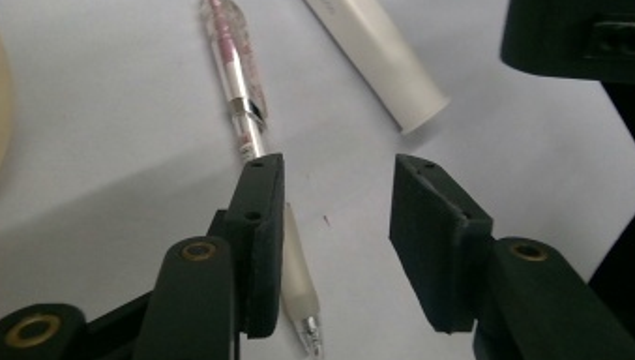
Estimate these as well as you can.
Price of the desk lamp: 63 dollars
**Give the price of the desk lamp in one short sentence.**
The desk lamp costs 63 dollars.

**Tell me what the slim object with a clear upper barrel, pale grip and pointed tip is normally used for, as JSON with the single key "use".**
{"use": "writing"}

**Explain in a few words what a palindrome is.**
A word reading the same backwards

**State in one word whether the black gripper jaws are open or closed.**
Open

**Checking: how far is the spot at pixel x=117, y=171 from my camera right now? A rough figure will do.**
13 cm

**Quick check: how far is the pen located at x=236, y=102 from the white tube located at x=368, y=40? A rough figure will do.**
7 cm

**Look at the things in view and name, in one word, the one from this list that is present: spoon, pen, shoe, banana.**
Pen

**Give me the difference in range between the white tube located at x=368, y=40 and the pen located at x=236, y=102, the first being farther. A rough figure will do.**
3 cm

